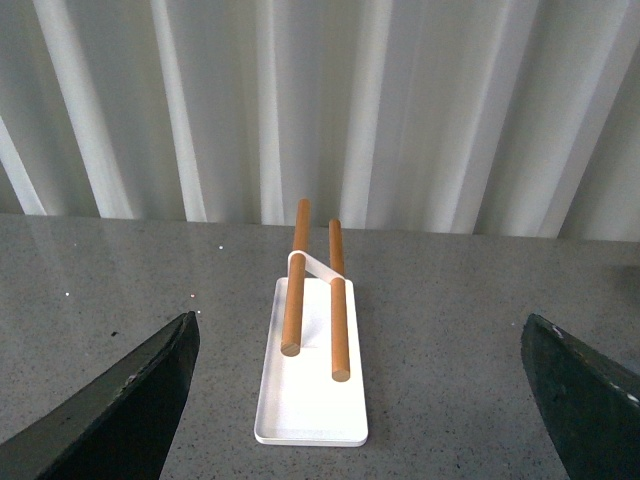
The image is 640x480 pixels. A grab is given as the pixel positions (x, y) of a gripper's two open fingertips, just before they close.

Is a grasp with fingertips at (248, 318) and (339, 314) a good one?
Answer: No

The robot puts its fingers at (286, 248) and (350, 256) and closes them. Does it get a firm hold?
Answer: Yes

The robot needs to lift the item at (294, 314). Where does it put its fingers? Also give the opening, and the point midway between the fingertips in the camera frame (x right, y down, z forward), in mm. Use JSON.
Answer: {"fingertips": [[280, 282], [346, 253]], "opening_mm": 90, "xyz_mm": [-5, 22, 419]}

